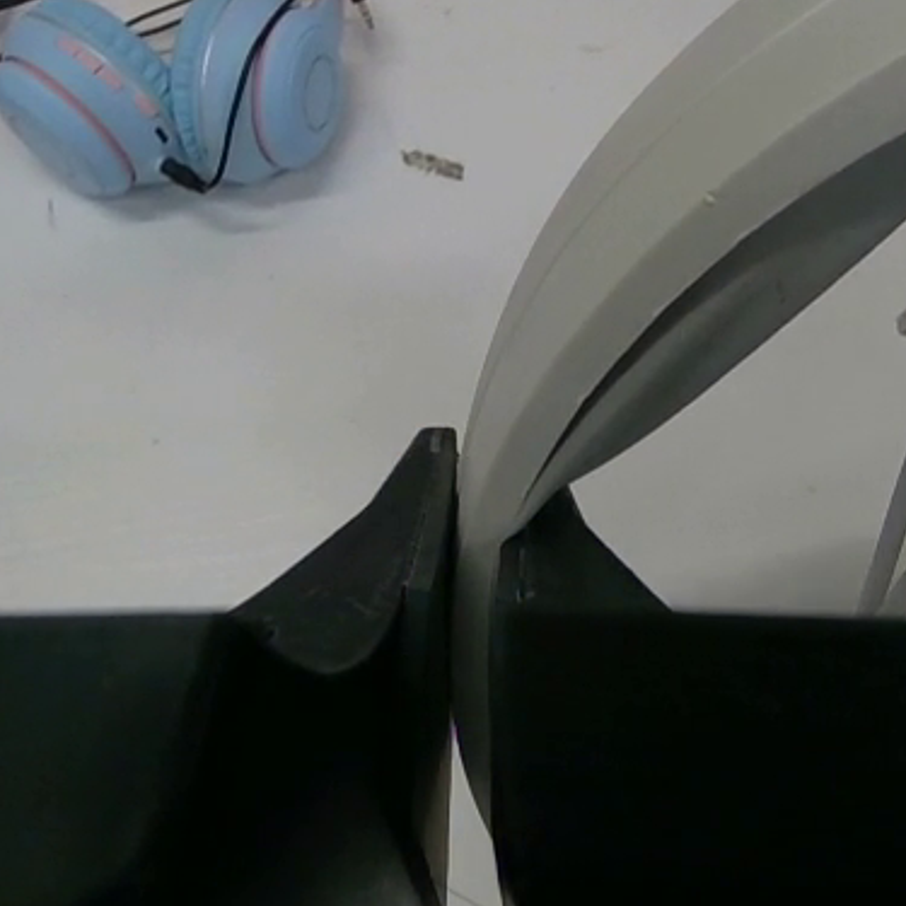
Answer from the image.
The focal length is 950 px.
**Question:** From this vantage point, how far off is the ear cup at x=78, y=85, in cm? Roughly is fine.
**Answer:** 37 centimeters

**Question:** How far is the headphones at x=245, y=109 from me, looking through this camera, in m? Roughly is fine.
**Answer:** 0.39 meters

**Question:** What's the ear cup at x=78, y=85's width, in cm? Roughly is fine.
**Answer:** 8 centimeters

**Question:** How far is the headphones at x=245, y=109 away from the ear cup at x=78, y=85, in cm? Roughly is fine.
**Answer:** 6 centimeters

